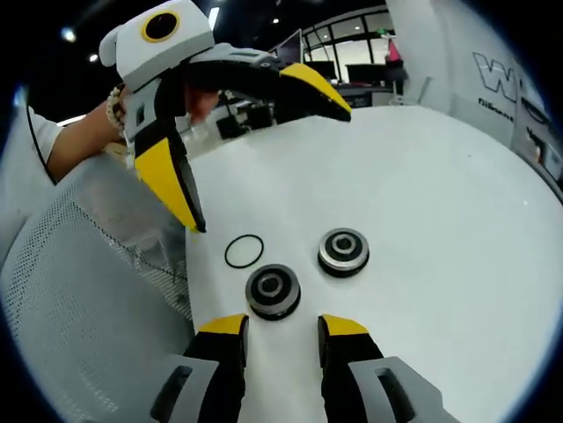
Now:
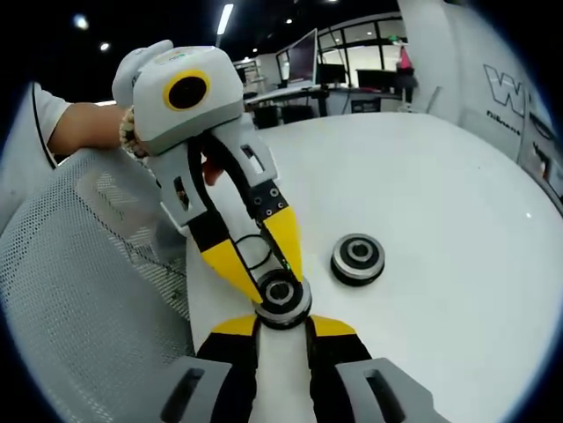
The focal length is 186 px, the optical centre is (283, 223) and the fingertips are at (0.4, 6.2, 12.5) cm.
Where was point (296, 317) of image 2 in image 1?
[287, 308]
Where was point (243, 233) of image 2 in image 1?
[238, 234]
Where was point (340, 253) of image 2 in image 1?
[325, 247]
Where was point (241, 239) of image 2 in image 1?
[236, 239]
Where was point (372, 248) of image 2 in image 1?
[355, 241]
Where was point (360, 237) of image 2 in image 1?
[344, 231]
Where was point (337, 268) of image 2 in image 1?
[322, 261]
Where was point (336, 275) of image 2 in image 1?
[322, 267]
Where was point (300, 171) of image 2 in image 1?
[290, 170]
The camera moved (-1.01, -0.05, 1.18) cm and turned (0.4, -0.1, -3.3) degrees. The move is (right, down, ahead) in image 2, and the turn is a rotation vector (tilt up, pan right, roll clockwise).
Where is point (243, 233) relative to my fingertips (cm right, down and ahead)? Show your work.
Same point in image 1: (238, 234)
Lens distortion: small
Without the rotation = (238, 234) rotated by (-0.4, 0.1, 3.3) degrees = (238, 233)
Shift in x = 238 - 243 = -5 px, too small to triangulate
Depth by eye ≈ 19.5 cm
Right of the camera = (x - centre x) × depth / focal length = (243 - 283) × 19.5 / 186 = -4.2 cm
Down from the camera = (y - centre y) × depth / focal length = (233 - 223) × 19.5 / 186 = 1.0 cm
Offset = (right, down, depth) - fingertips = (-4.2, 1.0, 19.5) - (0.4, 6.2, 12.5) = (-4.6, -5.2, 7.0) cm
Would the fingertips close on that exact spot? no
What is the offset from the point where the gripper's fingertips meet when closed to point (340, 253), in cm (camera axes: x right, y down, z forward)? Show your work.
Same point in image 1: (325, 247)
Lens distortion: too large to triangulate
Depth by eye ≈ 13.6 cm
Right of the camera = (x - centre x) × depth / focal length = (340 - 283) × 13.6 / 186 = 4.2 cm
Down from the camera = (y - centre y) × depth / focal length = (253 - 223) × 13.6 / 186 = 2.2 cm
Offset = (right, down, depth) - fingertips = (4.2, 2.2, 13.6) - (0.4, 6.2, 12.5) = (3.8, -4.0, 1.1) cm
Would the fingertips close on that exact spot? no
